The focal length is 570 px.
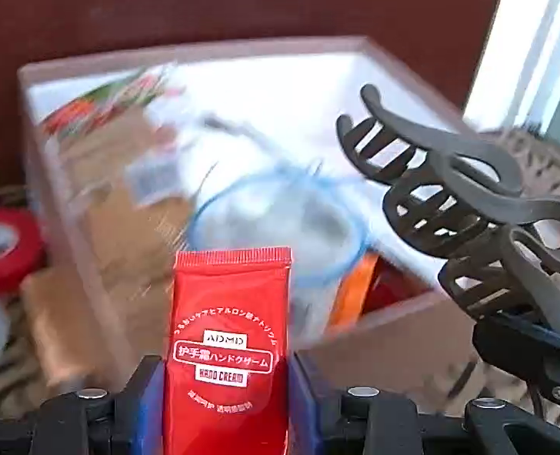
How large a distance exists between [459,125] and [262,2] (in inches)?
7.20

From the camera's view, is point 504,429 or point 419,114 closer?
point 504,429

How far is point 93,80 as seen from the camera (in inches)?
15.23

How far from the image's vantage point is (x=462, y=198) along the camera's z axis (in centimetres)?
16.6

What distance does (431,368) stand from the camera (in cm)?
36.2

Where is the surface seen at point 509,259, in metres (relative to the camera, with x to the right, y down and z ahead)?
(0.071, 0.010, 0.167)

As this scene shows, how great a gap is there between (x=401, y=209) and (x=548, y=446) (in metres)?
0.113

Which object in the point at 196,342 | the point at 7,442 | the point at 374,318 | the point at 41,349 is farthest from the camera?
the point at 41,349

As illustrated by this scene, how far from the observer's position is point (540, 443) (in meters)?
0.084

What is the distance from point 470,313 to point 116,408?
0.426 ft

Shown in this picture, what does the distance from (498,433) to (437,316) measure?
0.208 m

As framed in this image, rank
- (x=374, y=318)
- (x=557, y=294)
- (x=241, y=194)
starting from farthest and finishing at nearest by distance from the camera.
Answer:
(x=241, y=194) → (x=374, y=318) → (x=557, y=294)

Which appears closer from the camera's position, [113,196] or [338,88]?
[113,196]

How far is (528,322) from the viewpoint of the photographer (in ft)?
0.566

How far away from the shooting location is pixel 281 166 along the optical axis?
385mm

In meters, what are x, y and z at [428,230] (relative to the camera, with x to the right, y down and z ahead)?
(0.049, 0.001, 0.186)

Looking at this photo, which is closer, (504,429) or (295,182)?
(504,429)

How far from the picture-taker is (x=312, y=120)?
526 mm

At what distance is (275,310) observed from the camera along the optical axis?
6.02 inches

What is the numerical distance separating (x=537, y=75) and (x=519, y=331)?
74.3 cm

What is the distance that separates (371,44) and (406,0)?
0.247ft

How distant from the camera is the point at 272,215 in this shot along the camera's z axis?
34.4 cm

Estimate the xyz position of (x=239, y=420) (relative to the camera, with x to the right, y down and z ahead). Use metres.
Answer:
(-0.009, 0.048, 0.137)
